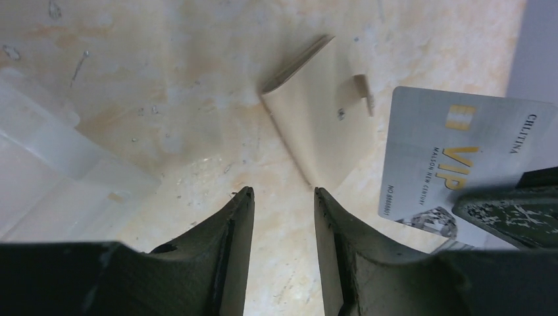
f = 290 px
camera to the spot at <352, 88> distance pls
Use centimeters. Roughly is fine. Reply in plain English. Roughly 24 cm from the viewpoint.
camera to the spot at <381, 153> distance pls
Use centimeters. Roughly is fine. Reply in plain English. Roughly 30 cm from the viewpoint.
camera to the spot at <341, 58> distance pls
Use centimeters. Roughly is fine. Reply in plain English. Roughly 22 cm from the viewpoint.
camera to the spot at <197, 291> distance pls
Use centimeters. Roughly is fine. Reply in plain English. Roughly 5 cm from the viewpoint.
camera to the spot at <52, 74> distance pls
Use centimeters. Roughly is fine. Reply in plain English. Roughly 12 cm from the viewpoint.
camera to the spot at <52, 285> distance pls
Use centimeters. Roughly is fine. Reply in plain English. Roughly 3 cm from the viewpoint.
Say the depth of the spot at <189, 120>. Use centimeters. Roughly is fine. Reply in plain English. About 17 cm from the camera.
